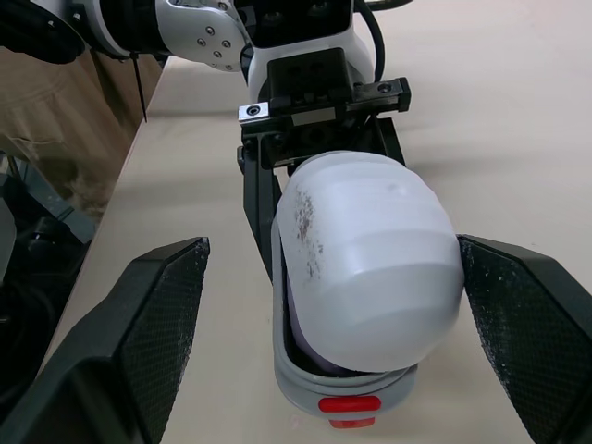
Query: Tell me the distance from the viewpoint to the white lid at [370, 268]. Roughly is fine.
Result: 3 inches
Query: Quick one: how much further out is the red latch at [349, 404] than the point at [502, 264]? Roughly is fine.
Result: 1 inch
